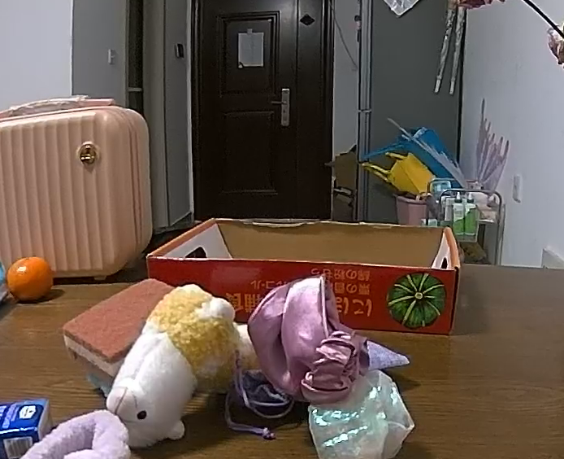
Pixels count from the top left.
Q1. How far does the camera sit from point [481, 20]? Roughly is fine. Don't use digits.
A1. two hundred seventy-two centimetres

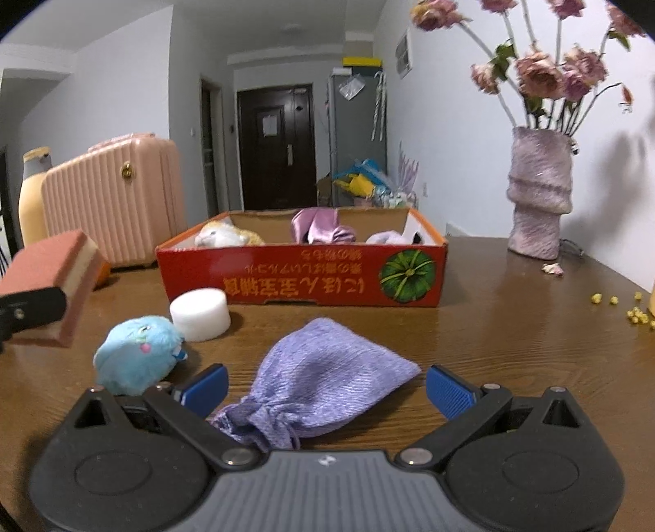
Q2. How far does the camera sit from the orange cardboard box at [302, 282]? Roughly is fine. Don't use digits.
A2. thirty-two centimetres

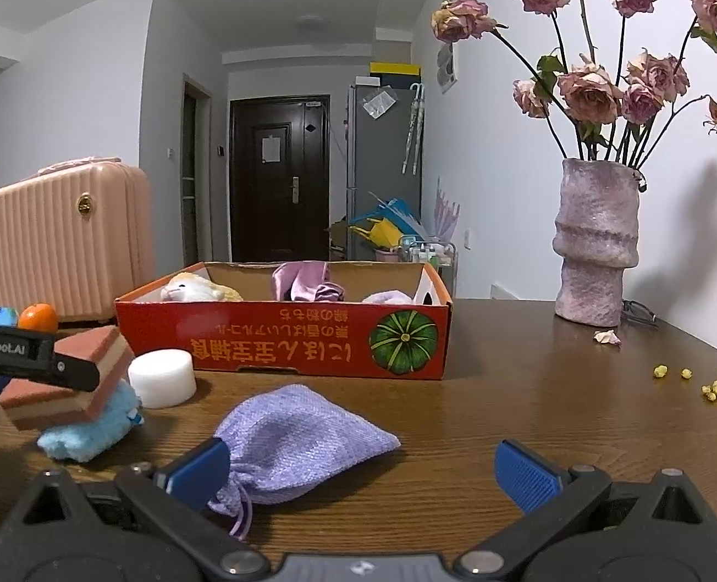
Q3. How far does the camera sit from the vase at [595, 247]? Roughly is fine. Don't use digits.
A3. fifty centimetres

